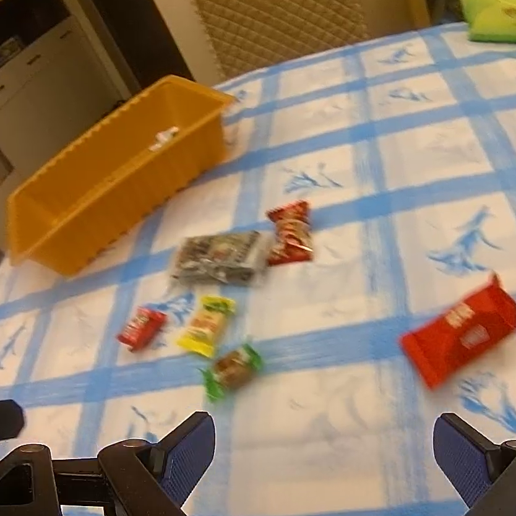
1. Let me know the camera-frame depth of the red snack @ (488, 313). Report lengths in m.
~0.228 metres.
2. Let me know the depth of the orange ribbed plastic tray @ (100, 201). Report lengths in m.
~0.395 metres.
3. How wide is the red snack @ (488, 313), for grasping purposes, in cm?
~3.0 centimetres.
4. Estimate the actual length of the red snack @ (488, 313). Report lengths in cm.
~6.4 centimetres.
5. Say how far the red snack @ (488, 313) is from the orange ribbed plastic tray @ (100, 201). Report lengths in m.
~0.356 metres.
